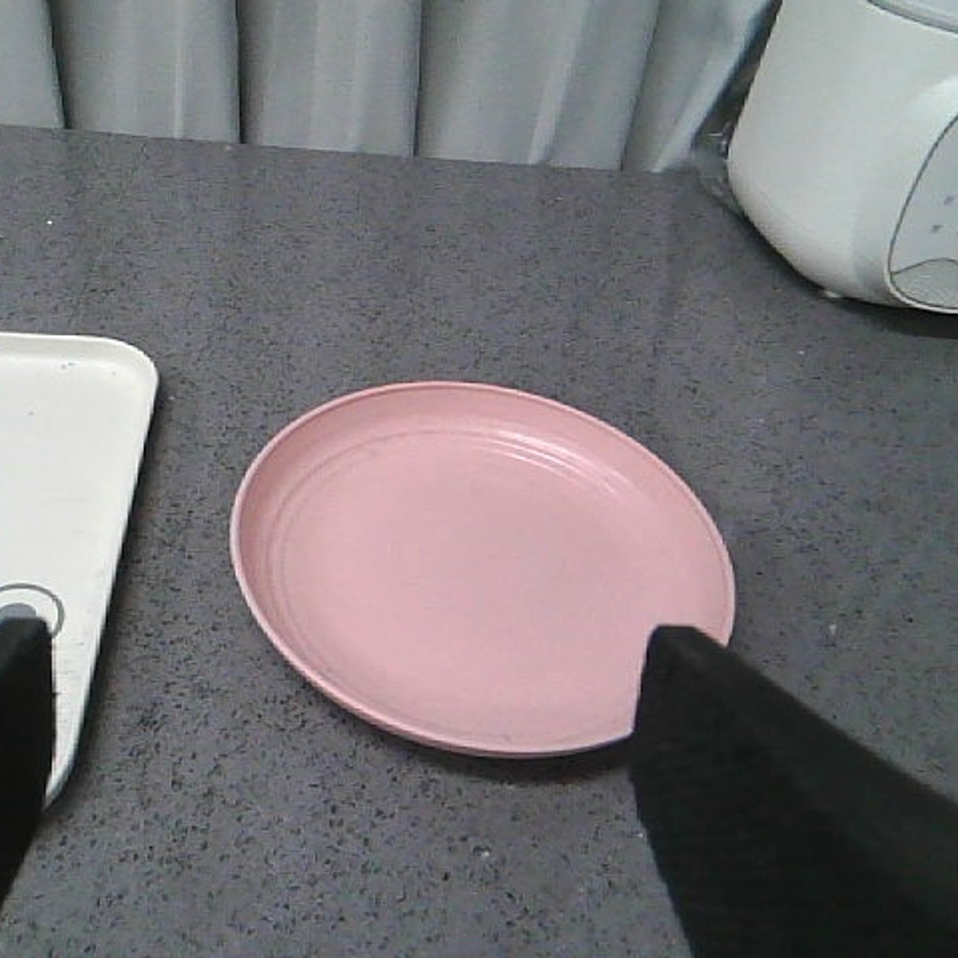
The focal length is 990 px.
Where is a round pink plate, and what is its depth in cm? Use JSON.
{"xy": [460, 553], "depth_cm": 41.1}
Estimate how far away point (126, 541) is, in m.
0.413
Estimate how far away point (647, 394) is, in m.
0.521
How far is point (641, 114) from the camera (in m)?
0.715
